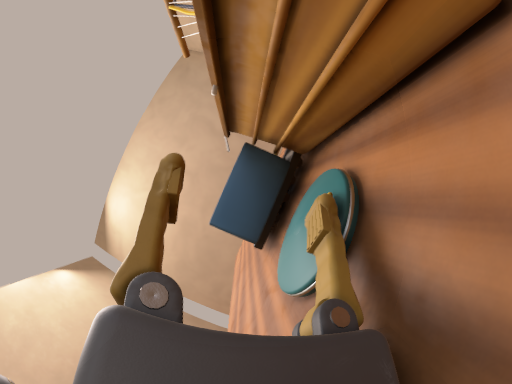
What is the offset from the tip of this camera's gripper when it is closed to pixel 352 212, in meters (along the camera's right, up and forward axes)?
(0.071, -0.015, -0.010)

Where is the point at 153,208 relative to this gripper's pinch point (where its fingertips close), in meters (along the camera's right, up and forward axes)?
(-0.042, -0.008, -0.055)

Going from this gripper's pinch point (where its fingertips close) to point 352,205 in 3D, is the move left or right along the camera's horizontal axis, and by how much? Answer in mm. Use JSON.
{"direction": "right", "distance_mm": 72}

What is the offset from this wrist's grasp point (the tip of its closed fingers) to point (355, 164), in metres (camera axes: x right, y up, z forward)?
(0.094, 0.024, 0.027)

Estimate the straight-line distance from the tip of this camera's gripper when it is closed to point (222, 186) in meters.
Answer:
2.26

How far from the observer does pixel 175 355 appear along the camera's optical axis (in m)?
0.03

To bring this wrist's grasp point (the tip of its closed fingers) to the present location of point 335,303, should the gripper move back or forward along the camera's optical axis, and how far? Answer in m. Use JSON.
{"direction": "back", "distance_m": 0.072}

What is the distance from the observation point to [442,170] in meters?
0.06

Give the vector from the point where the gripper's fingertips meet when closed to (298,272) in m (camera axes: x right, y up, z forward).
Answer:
(0.039, -0.066, 0.013)

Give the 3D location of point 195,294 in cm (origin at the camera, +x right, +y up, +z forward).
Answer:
(-78.9, -133.7, 225.8)

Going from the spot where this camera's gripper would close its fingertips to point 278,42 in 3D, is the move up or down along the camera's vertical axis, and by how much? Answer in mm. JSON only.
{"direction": "up", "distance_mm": 105}

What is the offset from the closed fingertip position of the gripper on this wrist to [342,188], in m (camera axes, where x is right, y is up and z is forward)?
(0.071, 0.002, 0.007)

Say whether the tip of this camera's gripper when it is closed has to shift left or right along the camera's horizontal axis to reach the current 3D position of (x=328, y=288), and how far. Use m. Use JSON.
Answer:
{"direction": "right", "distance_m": 0.036}

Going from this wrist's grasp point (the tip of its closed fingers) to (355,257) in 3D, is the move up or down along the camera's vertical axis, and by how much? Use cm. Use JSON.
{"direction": "down", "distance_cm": 4.2}

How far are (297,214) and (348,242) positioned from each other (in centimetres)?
9.6

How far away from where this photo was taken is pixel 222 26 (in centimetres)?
11.0

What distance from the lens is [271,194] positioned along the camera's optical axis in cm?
33.7

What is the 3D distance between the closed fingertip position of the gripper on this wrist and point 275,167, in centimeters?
21.2

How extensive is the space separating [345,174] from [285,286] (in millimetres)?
112
